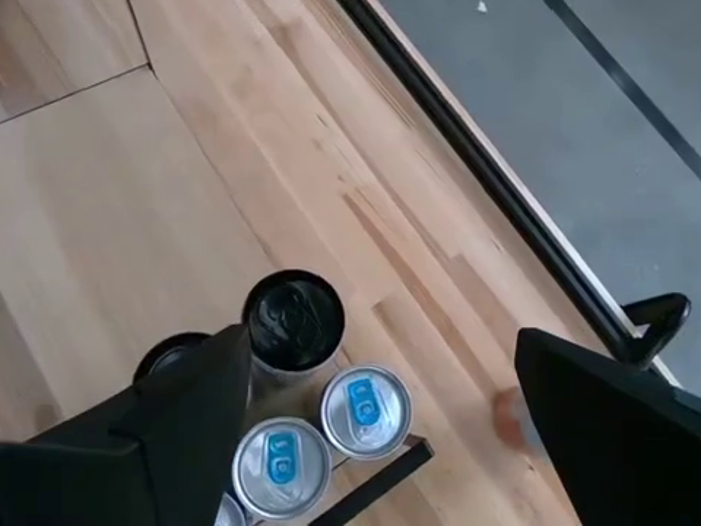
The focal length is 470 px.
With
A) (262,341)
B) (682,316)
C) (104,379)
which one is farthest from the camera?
(682,316)

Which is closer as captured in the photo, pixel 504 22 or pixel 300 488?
pixel 300 488

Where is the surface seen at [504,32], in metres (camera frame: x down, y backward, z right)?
(-0.845, -1.729, 0.566)

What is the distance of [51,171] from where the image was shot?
0.408m

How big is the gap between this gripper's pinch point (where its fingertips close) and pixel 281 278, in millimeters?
155

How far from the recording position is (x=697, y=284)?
5.051 ft

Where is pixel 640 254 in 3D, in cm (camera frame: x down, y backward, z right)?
(-2.6, -153.9, 94.8)

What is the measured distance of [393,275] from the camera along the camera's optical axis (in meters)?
0.476

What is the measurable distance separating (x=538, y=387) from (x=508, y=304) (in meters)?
0.409

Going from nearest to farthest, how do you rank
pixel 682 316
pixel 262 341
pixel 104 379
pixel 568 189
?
pixel 262 341
pixel 104 379
pixel 682 316
pixel 568 189

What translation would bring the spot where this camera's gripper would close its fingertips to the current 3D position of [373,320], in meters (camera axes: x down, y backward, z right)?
(0.037, -0.350, 0.011)

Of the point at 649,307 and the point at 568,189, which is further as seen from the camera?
the point at 568,189

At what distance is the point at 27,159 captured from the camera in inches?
16.04

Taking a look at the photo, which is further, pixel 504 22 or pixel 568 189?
pixel 504 22

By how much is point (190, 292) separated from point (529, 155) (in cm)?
145.0

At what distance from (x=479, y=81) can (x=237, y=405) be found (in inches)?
69.07

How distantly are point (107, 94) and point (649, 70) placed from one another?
1998 mm

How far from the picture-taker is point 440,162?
52.0 centimetres

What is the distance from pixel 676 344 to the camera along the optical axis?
4.801 feet

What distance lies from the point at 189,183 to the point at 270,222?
87mm

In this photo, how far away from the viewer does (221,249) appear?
1.350 ft

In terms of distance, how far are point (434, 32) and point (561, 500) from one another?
5.327ft

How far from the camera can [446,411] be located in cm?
44.5

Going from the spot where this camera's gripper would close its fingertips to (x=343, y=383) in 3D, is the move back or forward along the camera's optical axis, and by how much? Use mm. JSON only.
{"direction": "forward", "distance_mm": 157}

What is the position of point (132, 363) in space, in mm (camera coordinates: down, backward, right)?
(80, -375, -174)

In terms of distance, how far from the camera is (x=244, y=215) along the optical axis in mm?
470

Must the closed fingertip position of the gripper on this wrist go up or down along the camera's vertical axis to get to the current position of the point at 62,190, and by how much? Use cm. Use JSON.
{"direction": "up", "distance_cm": 8.1}
